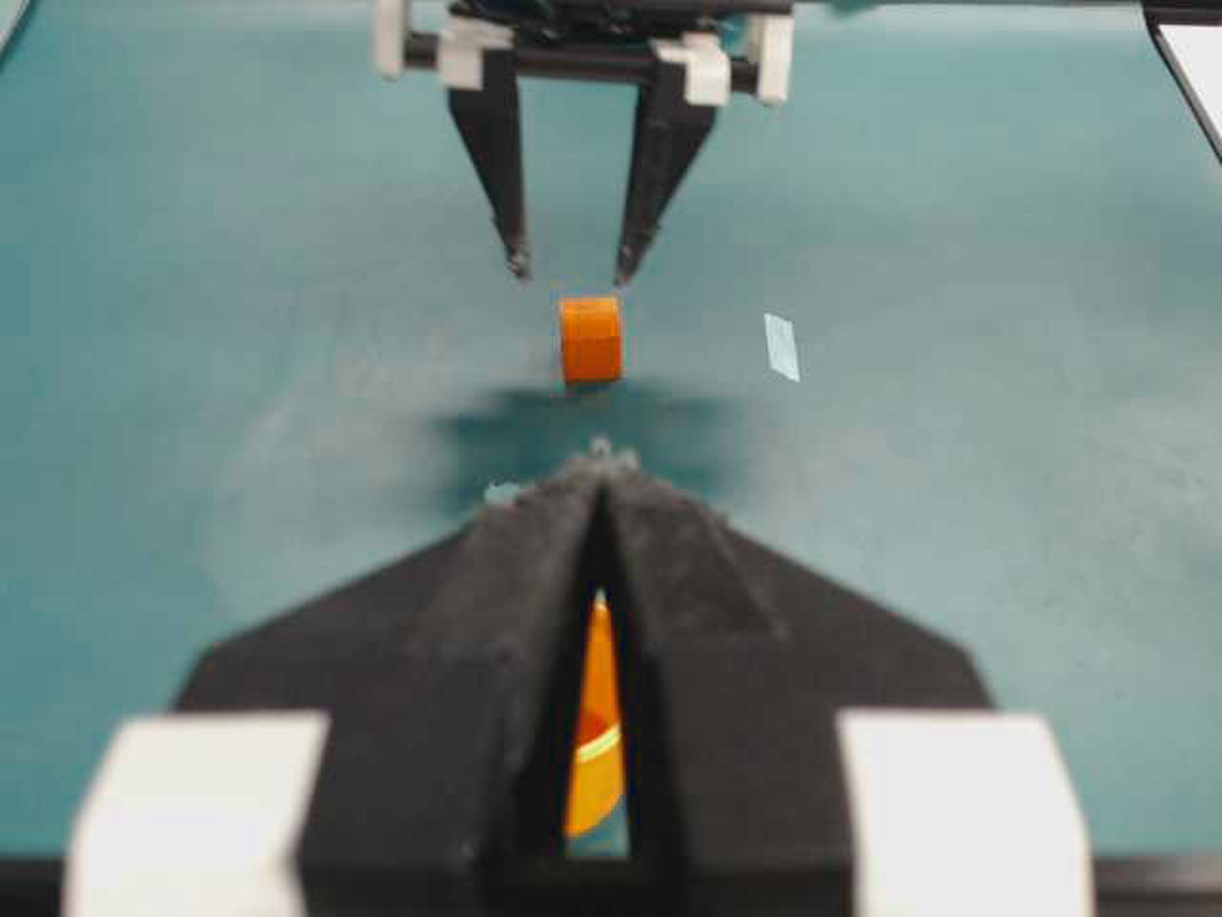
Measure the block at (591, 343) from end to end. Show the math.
Physical span ~ 3.6 cm
Endpoints: (590, 297), (593, 387)
Span in the image = sqrt((593 - 590)**2 + (387 - 297)**2) = 90 px
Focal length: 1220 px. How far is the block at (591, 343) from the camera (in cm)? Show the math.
Depth = focal length * physical span / span in the image = 1220 * 3.6 / 90 = 48.8 cm
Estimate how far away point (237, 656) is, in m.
0.07
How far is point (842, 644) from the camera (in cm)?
7.2
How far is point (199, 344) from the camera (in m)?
0.51
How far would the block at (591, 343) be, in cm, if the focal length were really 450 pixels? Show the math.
Depth = focal length * physical span / span in the image = 450 * 3.6 / 90 = 18.0 cm
